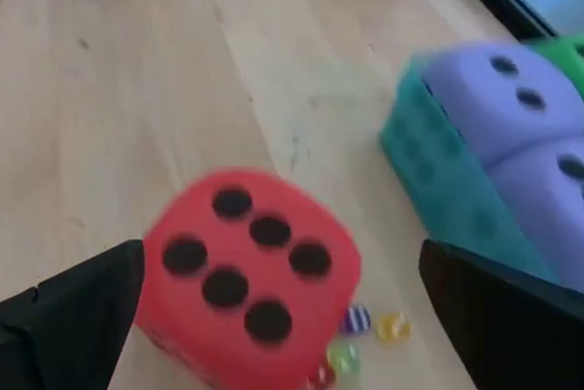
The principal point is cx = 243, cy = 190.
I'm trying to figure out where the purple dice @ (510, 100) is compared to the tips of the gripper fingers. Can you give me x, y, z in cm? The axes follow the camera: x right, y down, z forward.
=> (13.5, -7.0, 9.7)
